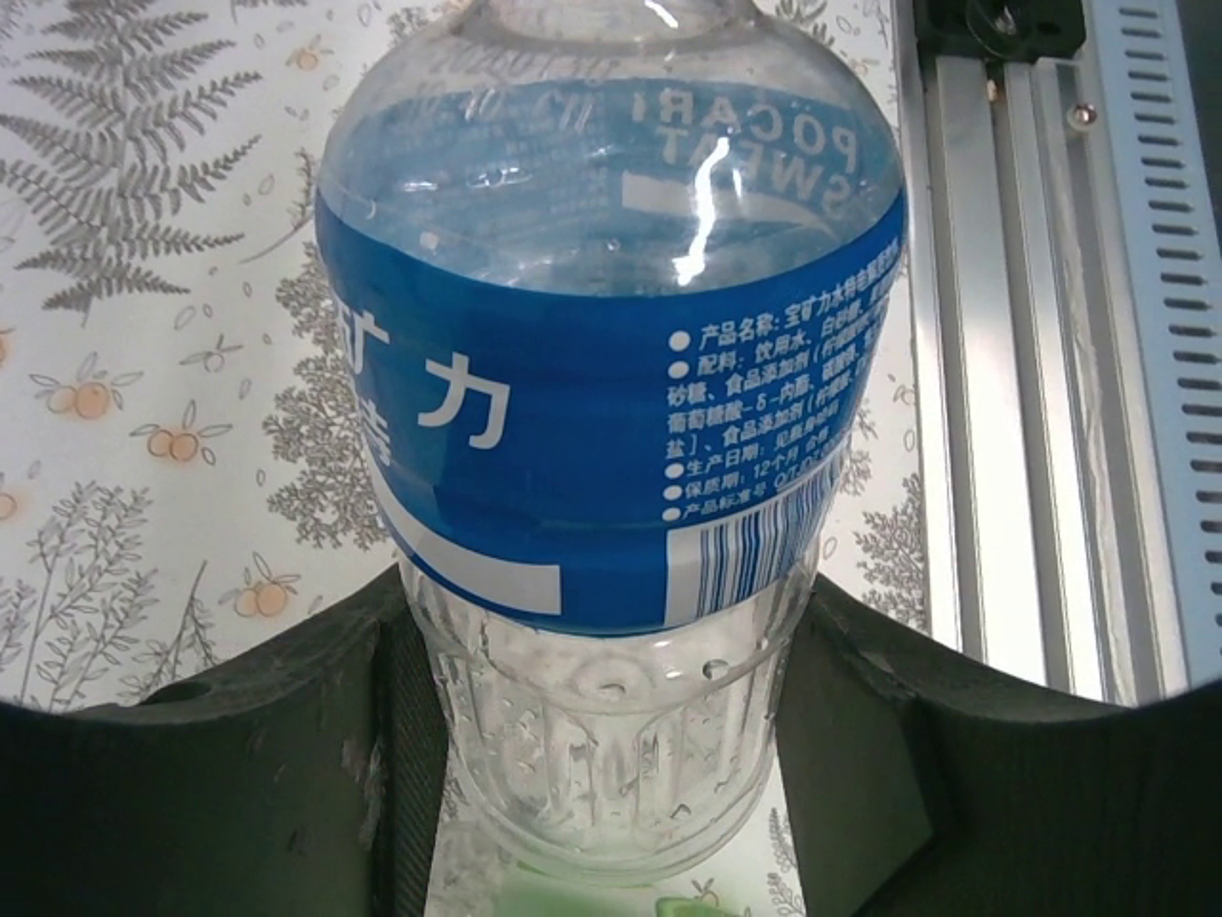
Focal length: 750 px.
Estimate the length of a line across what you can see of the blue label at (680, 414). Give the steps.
Actual size ≈ 5.2 cm
Endpoints: (362, 412), (853, 416)
Size in the image = sqrt((853 - 362)^2 + (416 - 412)^2) = 491 px
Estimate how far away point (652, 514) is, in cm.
7.1
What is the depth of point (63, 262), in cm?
26.7
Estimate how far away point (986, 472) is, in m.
0.267
